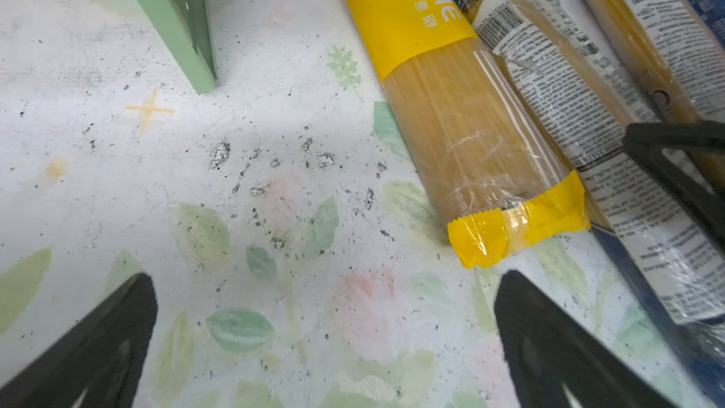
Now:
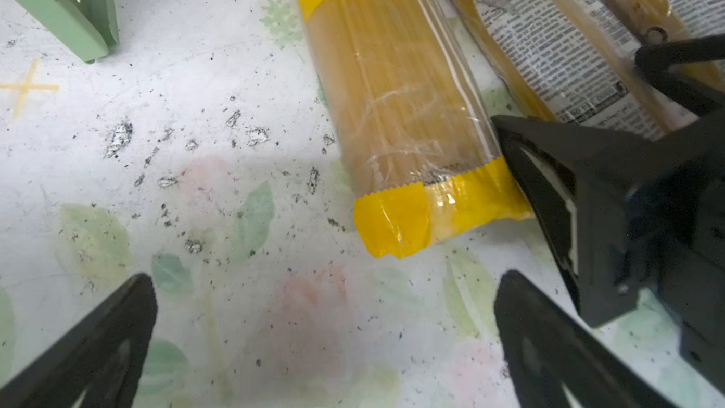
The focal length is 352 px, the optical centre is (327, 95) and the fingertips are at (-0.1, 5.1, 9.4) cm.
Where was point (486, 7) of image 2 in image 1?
[516, 66]
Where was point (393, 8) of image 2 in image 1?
[458, 67]
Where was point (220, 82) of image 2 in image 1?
[296, 114]
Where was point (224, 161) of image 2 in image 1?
[300, 178]
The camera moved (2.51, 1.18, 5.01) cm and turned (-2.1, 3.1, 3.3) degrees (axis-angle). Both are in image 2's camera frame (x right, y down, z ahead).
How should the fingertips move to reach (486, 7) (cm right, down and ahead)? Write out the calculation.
Same point in image 1: (516, 66)
Lens distortion: small, but non-square pixels can throw off triangulation
Estimated depth ≈ 19.8 cm
Right of the camera ≈ 8.9 cm
Down from the camera ≈ -4.6 cm
Offset = (right, down, depth) − fingertips = (8.9, -4.6, 19.8) − (-0.1, 5.1, 9.4) = (9.0, -9.7, 10.4) cm
Between the fingers? no
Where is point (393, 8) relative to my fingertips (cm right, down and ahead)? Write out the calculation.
Same point in image 1: (458, 67)
Lens distortion: small, but non-square pixels can throw off triangulation
Estimated depth ≈ 18.4 cm
Right of the camera ≈ 3.4 cm
Down from the camera ≈ -4.2 cm
Offset = (right, down, depth) − fingertips = (3.4, -4.2, 18.4) − (-0.1, 5.1, 9.4) = (3.5, -9.3, 9.0) cm
Between the fingers? no
